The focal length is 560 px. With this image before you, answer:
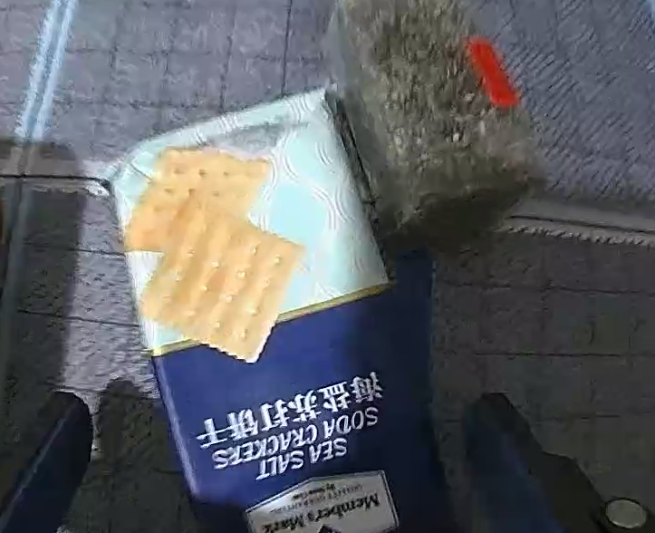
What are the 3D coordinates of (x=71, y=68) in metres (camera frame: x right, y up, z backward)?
(-0.075, 0.059, -0.144)

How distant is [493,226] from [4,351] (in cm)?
13.2

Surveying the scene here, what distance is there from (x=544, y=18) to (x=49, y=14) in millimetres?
162

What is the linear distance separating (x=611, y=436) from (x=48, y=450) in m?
0.14

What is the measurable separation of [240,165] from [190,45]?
50 mm

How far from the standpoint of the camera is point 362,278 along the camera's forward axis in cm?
12.5

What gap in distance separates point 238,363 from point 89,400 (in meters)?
0.04

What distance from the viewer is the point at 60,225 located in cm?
13.5

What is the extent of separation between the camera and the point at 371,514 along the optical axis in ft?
0.37

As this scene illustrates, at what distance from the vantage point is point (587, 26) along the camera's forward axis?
166 millimetres

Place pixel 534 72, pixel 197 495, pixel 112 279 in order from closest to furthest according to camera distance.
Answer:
pixel 197 495 < pixel 112 279 < pixel 534 72

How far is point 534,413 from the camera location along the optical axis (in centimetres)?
13.6

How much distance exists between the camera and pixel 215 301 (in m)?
0.12

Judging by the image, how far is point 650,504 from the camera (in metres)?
0.13

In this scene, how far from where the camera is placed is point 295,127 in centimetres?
13.1

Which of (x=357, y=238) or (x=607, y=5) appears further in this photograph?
(x=607, y=5)

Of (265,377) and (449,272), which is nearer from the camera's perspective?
(265,377)

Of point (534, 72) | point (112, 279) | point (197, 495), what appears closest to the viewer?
point (197, 495)

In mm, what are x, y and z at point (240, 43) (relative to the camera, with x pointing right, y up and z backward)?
(-25, 65, -152)

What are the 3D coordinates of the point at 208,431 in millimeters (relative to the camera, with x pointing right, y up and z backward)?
(-25, -36, -115)

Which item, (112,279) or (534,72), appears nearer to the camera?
(112,279)

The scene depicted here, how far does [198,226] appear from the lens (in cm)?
12.4
